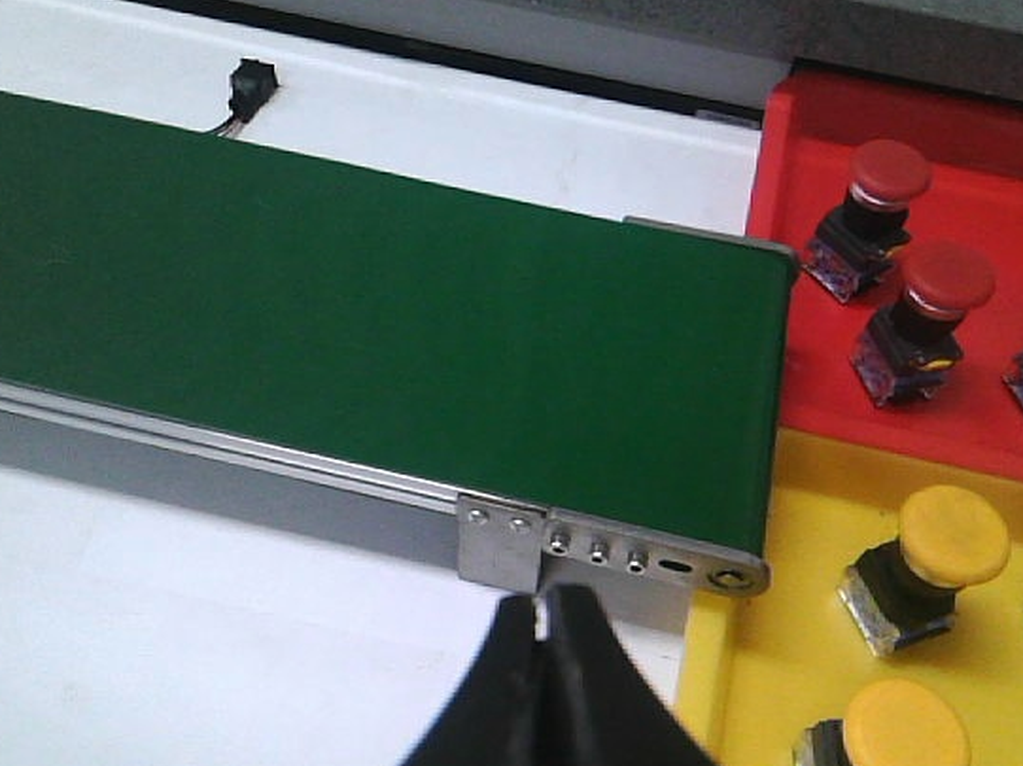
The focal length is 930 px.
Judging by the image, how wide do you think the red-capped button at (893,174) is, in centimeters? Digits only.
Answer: 3.4
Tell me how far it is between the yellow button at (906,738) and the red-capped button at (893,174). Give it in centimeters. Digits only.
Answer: 25.6
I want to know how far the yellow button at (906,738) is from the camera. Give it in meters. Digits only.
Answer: 0.283
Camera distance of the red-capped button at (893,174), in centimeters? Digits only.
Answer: 42.7
